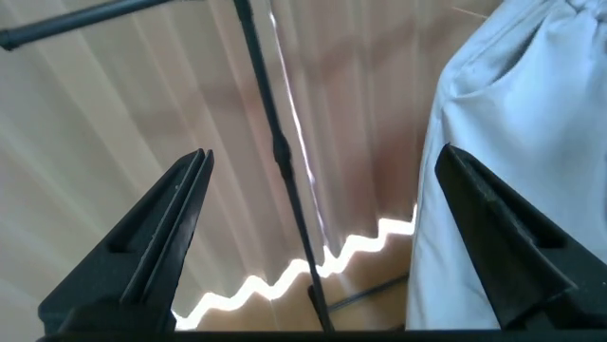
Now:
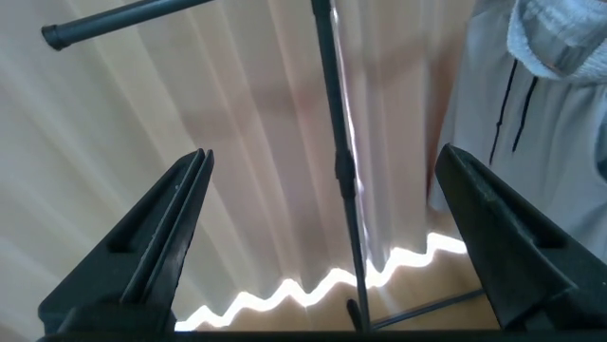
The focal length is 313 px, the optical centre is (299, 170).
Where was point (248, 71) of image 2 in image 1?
[195, 72]
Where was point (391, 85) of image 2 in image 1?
[330, 82]
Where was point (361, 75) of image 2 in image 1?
[301, 73]
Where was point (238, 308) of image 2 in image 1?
[205, 309]
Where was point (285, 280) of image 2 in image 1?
[249, 277]
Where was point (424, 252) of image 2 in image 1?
[376, 236]
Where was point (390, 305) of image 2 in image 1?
[348, 288]
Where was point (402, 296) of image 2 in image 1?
[359, 279]
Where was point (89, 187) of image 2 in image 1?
[39, 193]
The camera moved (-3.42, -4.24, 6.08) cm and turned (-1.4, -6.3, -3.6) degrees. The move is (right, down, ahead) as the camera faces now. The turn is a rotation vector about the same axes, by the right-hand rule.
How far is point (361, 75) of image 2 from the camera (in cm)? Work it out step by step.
Same point in image 1: (301, 73)
Lens distortion: small
Corrected for the turn = (301, 73) rotated by (1.4, 6.3, 3.6) degrees = (342, 65)
Disparity in x = 342 − 361 = -19 px
Pixels from centre = 342 − 299 = 43 px
Depth = (focal length × move right − pixels from centre × move ahead) ÷ disparity = (313 × (-3.42) − 43 × 6.08) ÷ (-19) = (-1070.46 − 261.44) ÷ (-19) = -1331.9 ÷ (-19) = 70.1 cm
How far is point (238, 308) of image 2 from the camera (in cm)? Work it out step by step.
Same point in image 1: (205, 309)
Lens distortion: small
Corrected for the turn = (205, 309) rotated by (1.4, 6.3, 3.6) degrees = (234, 291)
Disparity in y = 291 − 308 = -17 px
Pixels from centre = 291 − 170 = 121 px
Depth = (focal length × move down − pixels from centre × move ahead) ÷ disparity = (313 × (-4.24) − 121 × 6.08) ÷ (-17) = (-1327.12 − 735.68) ÷ (-17) = -2062.8 ÷ (-17) = 121.3 cm
